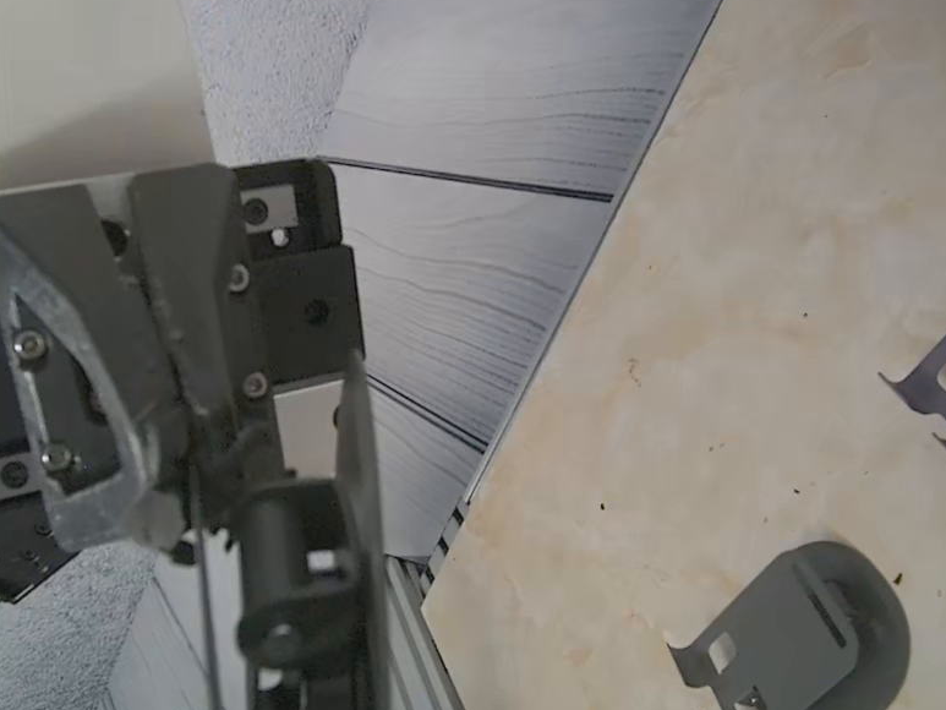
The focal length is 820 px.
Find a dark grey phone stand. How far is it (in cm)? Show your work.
Pixel: (802, 657)
Endpoints: (717, 696), (900, 604)
Size in pixels = √((900 − 717)² + (696 − 604)²) = 205 px
Physical size ≈ 8.7 cm
Depth = focal length × physical size / size in pixels = 820 × 8.7 / 205 = 34.8 cm
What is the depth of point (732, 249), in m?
0.494
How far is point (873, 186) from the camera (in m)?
0.419
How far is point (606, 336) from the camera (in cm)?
57.6
